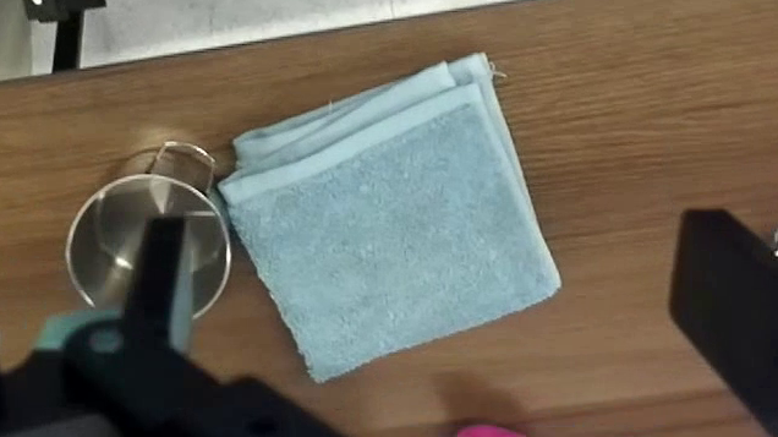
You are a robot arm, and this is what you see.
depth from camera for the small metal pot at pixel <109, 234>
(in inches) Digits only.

23.3

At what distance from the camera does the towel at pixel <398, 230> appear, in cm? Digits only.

57.3

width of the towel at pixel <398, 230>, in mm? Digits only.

180

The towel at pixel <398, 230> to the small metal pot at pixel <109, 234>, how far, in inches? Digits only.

7.4

